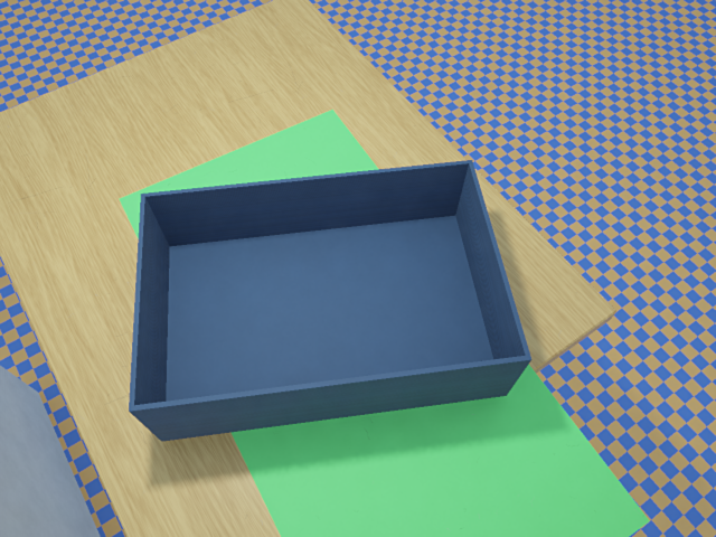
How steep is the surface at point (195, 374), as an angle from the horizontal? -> 0 deg.
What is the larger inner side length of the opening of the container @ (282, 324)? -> 362 millimeters.
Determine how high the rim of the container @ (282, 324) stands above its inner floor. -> 103 millimeters.
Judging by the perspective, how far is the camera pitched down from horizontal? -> 60 deg.
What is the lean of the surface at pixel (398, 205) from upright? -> 0 deg.
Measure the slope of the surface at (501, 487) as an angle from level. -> 0 deg.
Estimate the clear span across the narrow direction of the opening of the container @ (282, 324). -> 235 millimeters.
